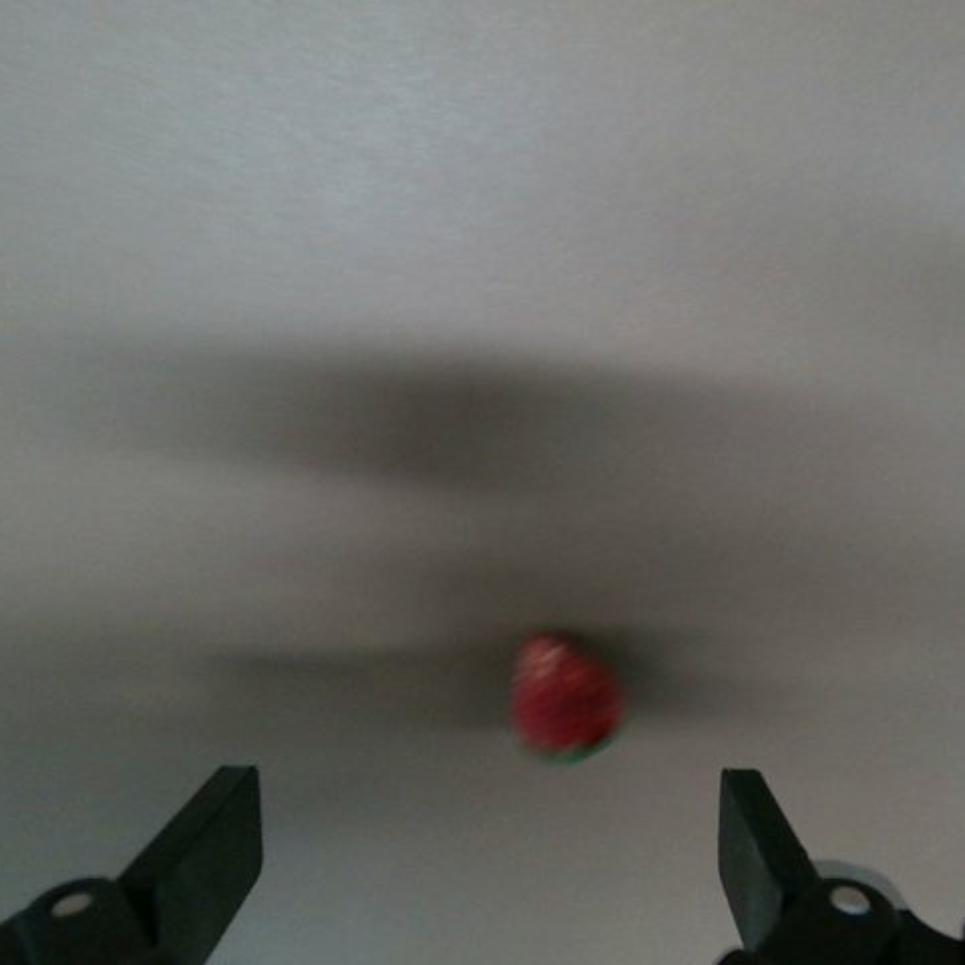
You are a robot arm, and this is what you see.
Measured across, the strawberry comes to 0.034m.
